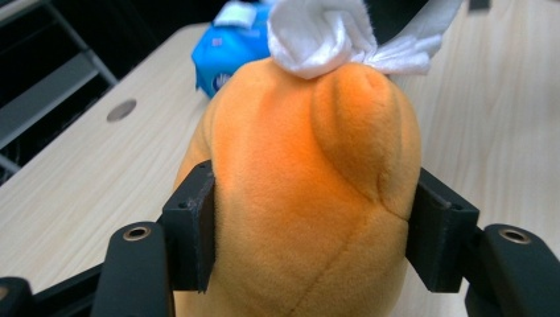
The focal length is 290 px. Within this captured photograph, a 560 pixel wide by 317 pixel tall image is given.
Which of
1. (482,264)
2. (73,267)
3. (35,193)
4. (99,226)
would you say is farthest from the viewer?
(35,193)

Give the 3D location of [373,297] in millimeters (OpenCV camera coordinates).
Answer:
(24, 36, 75)

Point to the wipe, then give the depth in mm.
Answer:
(320, 31), 76 mm

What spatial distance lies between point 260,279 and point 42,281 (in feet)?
0.92

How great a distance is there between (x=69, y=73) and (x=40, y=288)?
1.94m

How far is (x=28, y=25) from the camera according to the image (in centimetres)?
150.8

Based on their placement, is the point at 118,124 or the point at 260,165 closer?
the point at 260,165

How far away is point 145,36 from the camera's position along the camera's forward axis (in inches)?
59.18

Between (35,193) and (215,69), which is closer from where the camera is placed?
(215,69)

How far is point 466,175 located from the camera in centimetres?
19.8

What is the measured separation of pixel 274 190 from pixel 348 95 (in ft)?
0.10

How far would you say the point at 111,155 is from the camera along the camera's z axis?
0.35 metres

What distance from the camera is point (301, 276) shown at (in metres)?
0.07

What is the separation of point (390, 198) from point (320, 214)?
0.060 feet

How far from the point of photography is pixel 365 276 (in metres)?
0.07

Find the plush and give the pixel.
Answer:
[304,172]

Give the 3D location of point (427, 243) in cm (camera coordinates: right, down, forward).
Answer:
(3.9, 2.2, 7.5)

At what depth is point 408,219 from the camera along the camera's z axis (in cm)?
8.3

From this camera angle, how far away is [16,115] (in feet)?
5.17
